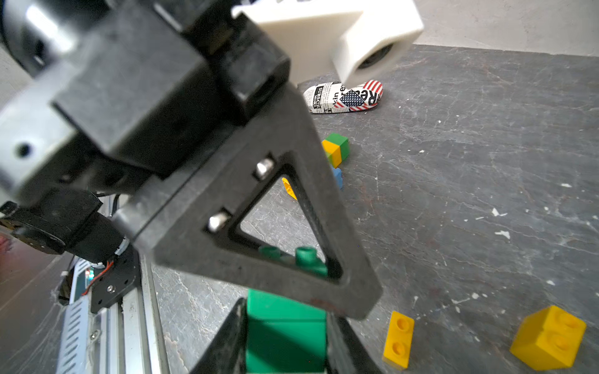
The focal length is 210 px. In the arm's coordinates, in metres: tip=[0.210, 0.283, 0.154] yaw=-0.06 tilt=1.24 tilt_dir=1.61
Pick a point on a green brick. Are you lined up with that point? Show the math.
Green brick: at (284, 340)
Going straight down, the gripper lands at: (289, 306)
Gap right in the image ≈ 0.002 m
Gap up in the image ≈ -0.014 m
Image right, in the arm's axes = (cos(yaw), sin(yaw)) = (cos(-0.06), sin(-0.06)) = (0.998, -0.060)
Image up, in the arm's axes = (-sin(yaw), cos(yaw)) = (0.060, 0.998)
Move = gap right × image right + gap up × image up = 0.002 × (0.998, -0.060) + (-0.014) × (0.060, 0.998) = (0.001, -0.014) m
Goal = tip + move = (0.210, 0.283) + (0.001, -0.014) = (0.211, 0.269) m
Distance to move = √(0.001² + (-0.014)²) = 0.014 m
Lined up (within 0.02 m)? 0.014 < 0.02, so yes
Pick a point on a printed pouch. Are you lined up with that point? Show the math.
Printed pouch: at (345, 97)
Going straight down, the gripper lands at: (289, 306)
Gap right in the image ≈ 0.081 m
Gap up in the image ≈ 0.355 m
Image right, in the arm's axes = (cos(yaw), sin(yaw)) = (cos(-0.06), sin(-0.06)) = (0.998, -0.060)
Image up, in the arm's axes = (-sin(yaw), cos(yaw)) = (0.060, 0.998)
Move = gap right × image right + gap up × image up = 0.081 × (0.998, -0.060) + 0.355 × (0.060, 0.998) = (0.102, 0.349) m
Goal = tip + move = (0.210, 0.283) + (0.102, 0.349) = (0.312, 0.632) m
Distance to move = √(0.102² + 0.349²) = 0.364 m
Lined up (within 0.02 m)? 0.364 ≥ 0.02, so no
